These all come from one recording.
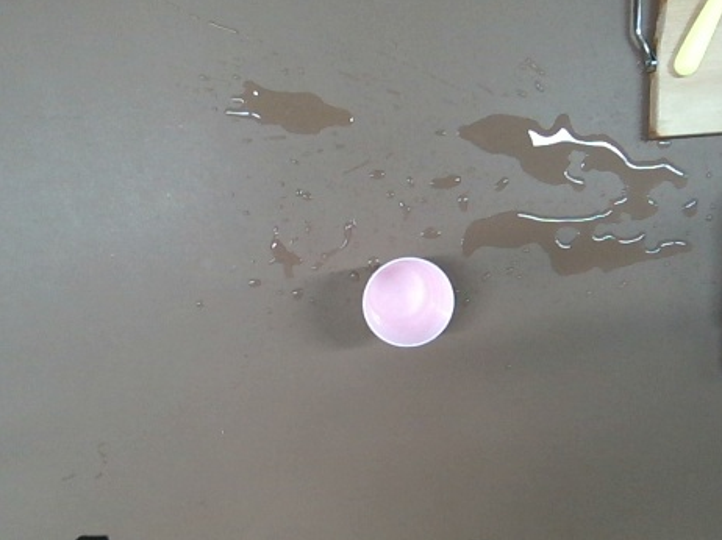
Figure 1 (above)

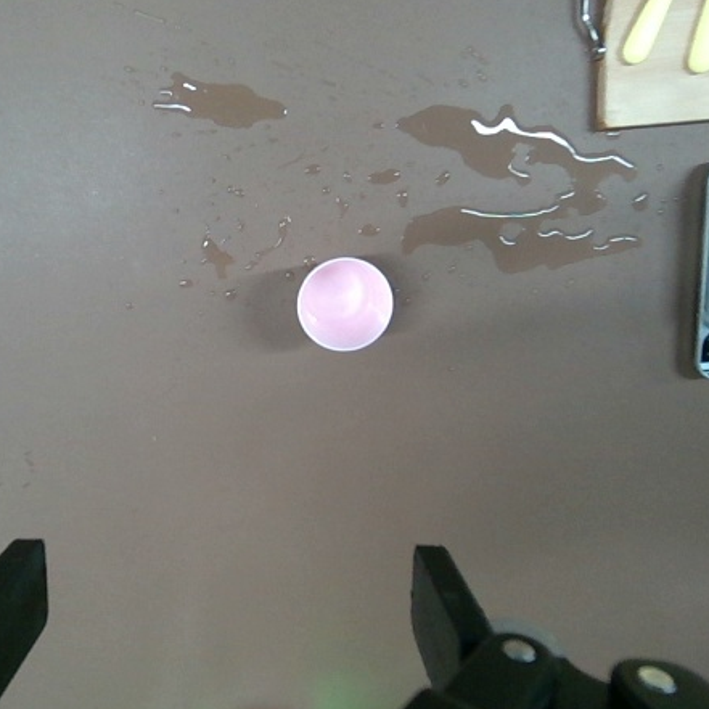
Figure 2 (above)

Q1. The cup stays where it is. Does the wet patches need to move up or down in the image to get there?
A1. down

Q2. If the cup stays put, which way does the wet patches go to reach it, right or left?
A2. left

